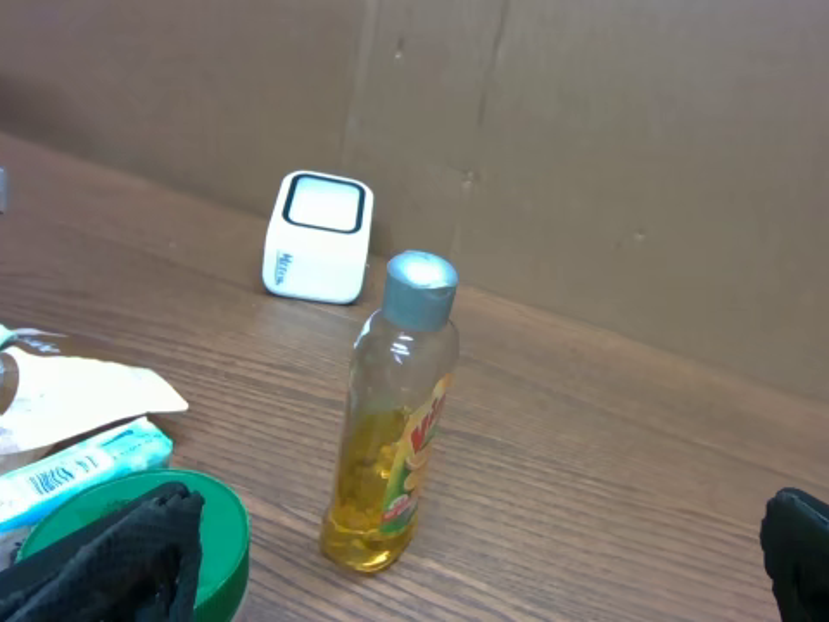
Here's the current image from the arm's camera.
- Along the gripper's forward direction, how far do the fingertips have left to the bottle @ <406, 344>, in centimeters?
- Approx. 13.9 cm
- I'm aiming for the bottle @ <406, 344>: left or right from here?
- Left
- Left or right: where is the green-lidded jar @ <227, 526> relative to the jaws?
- Left
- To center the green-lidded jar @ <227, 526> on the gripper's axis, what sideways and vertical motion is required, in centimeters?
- Left: 9.4 cm / down: 7.9 cm
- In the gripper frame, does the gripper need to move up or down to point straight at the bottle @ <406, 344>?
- Down
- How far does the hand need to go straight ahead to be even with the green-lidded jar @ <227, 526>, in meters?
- Approx. 0.073 m
